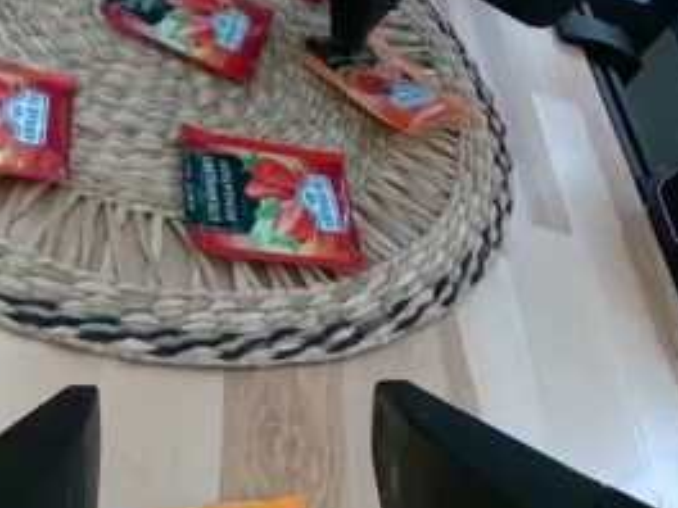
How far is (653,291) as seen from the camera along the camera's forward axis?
436 mm

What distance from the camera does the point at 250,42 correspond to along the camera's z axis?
1.295 feet

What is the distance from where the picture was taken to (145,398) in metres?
0.269

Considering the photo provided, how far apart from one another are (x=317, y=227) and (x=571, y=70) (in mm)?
271

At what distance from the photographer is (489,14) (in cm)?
54.8

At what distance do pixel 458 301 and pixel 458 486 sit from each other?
28.2 centimetres

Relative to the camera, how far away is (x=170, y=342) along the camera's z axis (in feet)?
0.929

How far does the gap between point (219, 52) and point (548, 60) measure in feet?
0.790

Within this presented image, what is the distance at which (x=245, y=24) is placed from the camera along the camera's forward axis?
0.402m

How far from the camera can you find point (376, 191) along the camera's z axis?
38.2 cm

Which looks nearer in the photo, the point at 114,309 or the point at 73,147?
the point at 114,309

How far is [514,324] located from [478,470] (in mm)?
303

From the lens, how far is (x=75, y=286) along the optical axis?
0.912 feet

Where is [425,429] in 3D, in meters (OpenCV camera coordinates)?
(0.009, 0.019, 0.093)

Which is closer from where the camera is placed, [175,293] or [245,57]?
[175,293]

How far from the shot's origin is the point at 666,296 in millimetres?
439

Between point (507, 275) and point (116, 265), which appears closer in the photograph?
point (116, 265)

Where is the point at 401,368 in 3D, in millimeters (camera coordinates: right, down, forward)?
(23, 44, 332)

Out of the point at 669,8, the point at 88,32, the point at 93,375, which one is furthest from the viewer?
the point at 669,8

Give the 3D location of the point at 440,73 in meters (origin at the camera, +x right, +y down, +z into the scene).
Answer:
(0.051, -0.096, 0.464)

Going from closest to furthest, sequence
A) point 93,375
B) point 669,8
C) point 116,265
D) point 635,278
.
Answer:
1. point 93,375
2. point 116,265
3. point 635,278
4. point 669,8

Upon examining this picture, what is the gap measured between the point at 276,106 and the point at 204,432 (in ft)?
0.564

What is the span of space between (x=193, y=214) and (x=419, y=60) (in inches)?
7.88
